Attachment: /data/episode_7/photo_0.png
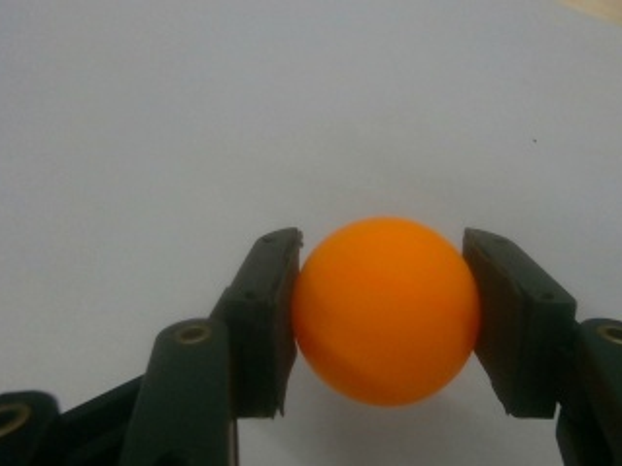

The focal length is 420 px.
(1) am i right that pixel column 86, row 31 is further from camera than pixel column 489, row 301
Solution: Yes.
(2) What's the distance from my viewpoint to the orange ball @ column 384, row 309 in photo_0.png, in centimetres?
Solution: About 7 cm.
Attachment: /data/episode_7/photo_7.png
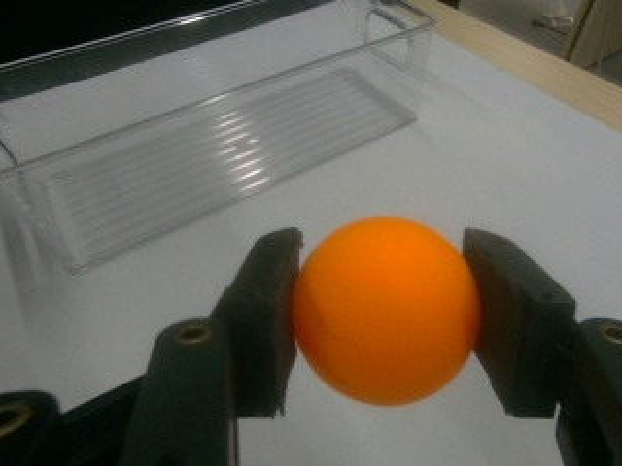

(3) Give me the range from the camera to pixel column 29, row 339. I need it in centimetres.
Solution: About 22 cm.
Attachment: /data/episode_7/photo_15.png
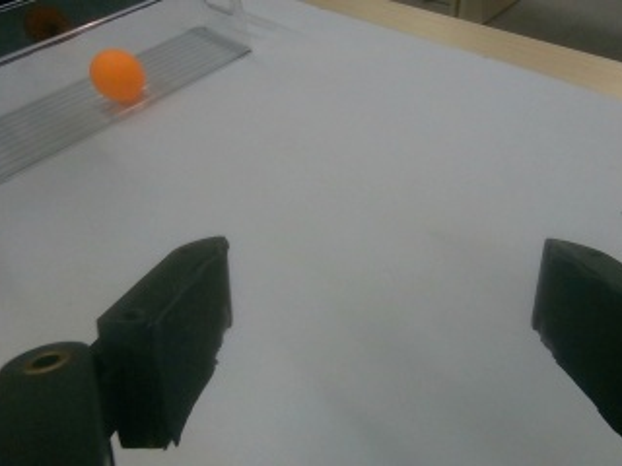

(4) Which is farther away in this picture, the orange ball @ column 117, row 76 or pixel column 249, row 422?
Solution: The orange ball @ column 117, row 76.
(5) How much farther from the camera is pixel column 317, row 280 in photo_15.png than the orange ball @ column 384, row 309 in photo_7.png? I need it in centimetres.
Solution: 16 cm.
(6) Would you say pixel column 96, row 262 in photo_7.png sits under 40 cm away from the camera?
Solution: Yes.
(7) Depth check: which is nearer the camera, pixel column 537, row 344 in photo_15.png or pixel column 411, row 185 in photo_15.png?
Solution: Pixel column 537, row 344 in photo_15.png.
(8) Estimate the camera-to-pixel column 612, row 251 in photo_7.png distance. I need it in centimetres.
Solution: About 23 cm.
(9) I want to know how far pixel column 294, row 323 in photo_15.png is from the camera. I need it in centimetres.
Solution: About 22 cm.
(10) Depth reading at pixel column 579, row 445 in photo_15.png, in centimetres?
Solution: About 16 cm.
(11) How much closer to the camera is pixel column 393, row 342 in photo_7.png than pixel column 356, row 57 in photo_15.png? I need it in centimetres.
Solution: 31 cm.
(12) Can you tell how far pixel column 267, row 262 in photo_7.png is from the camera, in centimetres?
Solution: About 8 cm.
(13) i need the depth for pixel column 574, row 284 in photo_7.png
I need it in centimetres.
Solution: About 22 cm.
